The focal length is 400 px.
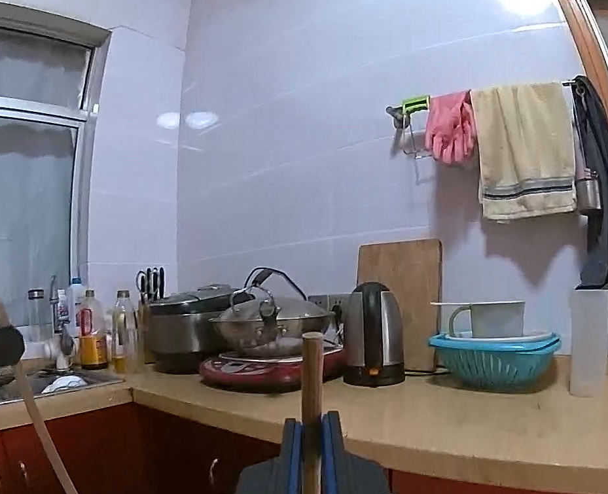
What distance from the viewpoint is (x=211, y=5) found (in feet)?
6.128

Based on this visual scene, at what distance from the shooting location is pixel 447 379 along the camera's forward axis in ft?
2.824

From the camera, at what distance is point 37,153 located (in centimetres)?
149.2

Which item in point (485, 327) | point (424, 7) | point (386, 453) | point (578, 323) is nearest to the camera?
point (386, 453)

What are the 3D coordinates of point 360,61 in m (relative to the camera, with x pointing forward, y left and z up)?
(1.269, -0.185, 0.648)

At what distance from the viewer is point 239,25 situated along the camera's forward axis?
1.693 metres

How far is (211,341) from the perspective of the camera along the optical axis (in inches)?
43.08

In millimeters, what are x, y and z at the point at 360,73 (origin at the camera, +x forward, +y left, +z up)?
(1262, -185, 595)

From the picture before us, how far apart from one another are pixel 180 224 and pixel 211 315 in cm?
78.7

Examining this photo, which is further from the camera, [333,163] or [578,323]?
[333,163]

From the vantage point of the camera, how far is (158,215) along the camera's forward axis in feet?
5.643

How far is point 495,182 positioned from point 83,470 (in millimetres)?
1242

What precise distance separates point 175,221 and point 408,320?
1.202 metres

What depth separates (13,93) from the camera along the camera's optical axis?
1.387m

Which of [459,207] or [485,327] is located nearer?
[485,327]

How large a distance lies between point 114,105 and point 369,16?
1120mm

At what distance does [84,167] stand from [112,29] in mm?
733

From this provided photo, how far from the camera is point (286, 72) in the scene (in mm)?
1469

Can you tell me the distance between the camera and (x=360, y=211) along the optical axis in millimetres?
1219

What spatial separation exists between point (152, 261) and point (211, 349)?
74.2cm

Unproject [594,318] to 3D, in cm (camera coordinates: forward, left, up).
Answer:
(60.7, -55.0, -10.5)

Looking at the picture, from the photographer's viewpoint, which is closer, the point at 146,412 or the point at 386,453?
the point at 386,453

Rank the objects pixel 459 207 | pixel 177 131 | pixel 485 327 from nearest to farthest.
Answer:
pixel 485 327 < pixel 459 207 < pixel 177 131
